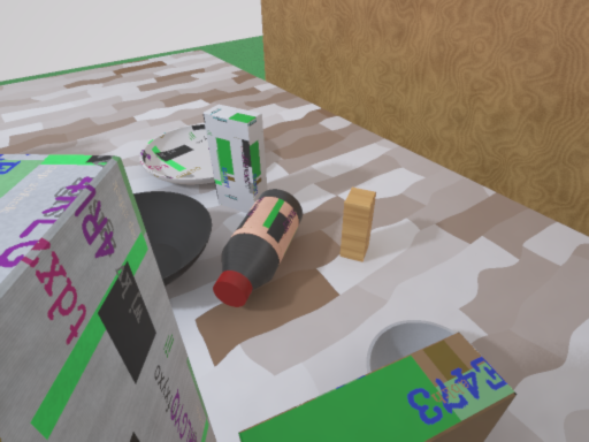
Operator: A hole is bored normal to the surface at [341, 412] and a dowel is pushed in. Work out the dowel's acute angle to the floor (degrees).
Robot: Approx. 90 degrees.
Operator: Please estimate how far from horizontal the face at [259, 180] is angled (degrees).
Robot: Approx. 90 degrees.
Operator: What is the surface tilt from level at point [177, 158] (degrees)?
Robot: Approx. 0 degrees.
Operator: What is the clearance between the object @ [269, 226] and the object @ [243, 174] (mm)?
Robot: Approx. 13 mm.
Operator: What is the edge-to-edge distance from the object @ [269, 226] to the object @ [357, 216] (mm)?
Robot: Approx. 47 mm.
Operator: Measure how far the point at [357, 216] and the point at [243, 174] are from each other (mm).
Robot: Approx. 137 mm.
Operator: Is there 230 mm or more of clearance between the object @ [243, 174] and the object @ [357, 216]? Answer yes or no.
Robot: No.
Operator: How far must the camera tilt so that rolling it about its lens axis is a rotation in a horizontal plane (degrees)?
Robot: Approx. 52 degrees.
